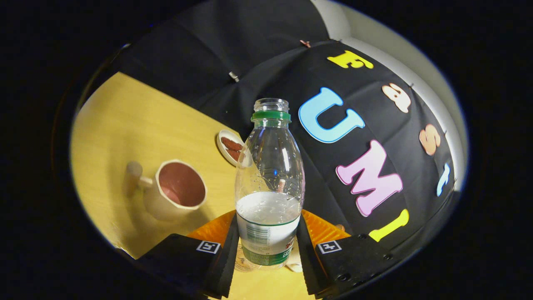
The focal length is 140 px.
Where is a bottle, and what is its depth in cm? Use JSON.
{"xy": [271, 177], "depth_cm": 9.5}
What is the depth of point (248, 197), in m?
0.10
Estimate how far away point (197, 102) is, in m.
0.88
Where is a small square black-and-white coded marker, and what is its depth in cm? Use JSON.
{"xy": [208, 247], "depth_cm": 6.0}
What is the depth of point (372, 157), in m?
0.54
